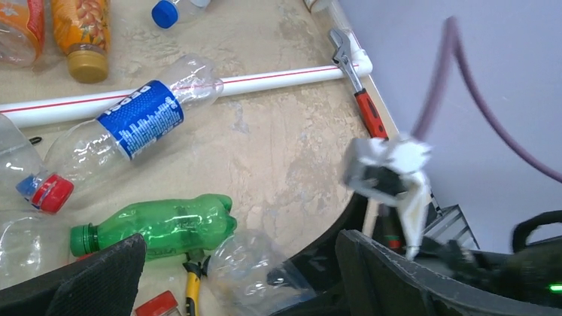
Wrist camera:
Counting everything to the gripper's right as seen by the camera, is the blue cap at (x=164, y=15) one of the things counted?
no
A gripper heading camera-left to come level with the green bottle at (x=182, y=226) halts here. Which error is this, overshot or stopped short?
stopped short
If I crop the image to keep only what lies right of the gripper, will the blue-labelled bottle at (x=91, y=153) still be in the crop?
no
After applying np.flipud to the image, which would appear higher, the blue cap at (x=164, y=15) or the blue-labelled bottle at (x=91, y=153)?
the blue-labelled bottle
